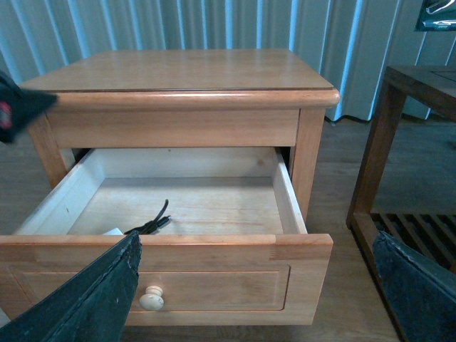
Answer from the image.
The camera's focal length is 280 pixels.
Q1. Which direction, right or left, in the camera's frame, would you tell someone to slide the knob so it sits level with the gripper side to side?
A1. right

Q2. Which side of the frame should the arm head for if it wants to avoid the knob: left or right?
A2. right

